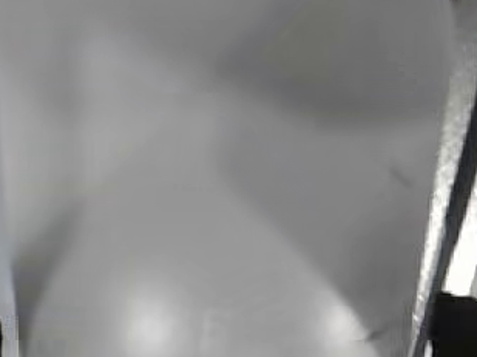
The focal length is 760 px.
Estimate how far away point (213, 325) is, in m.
0.126
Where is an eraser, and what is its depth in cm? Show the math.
Location: (216, 234)
Endpoints: (13, 241), (420, 253)
Size in the image = √((420 - 13)² + (253 - 241)²) = 407 px
Actual size ≈ 6.3 cm
Distance = focal length × actual size / size in the image = 760 × 6.3 / 407 = 11.8 cm
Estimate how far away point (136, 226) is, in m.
0.116
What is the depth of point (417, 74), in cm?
10.5
